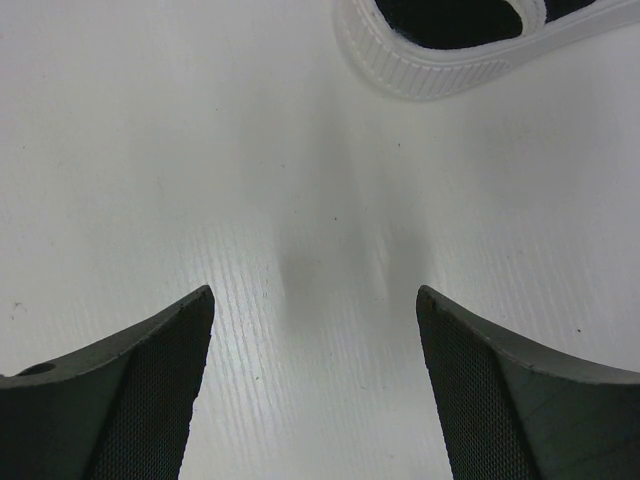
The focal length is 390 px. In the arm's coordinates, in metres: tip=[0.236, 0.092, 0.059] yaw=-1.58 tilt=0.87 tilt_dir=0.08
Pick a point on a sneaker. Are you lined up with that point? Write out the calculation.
Sneaker: at (423, 49)
Going straight down, the gripper lands at: (325, 282)
Gap right in the image ≈ 0.042 m
Gap up in the image ≈ 0.092 m
Image right, in the arm's axes = (cos(yaw), sin(yaw)) = (cos(-1.58), sin(-1.58)) = (-0.009, -1.000)
Image up, in the arm's axes = (-sin(yaw), cos(yaw)) = (1.000, -0.009)
Move = gap right · image right + gap up · image up = 0.042 · (-0.009, -1.000) + 0.092 · (1.000, -0.009) = (0.092, -0.043) m
Goal = tip + move = (0.236, 0.092) + (0.092, -0.043) = (0.328, 0.049) m
Distance to move = √(0.092² + (-0.043)²) = 0.102 m
Lined up (within 0.02 m)? 0.102 ≥ 0.02, so no
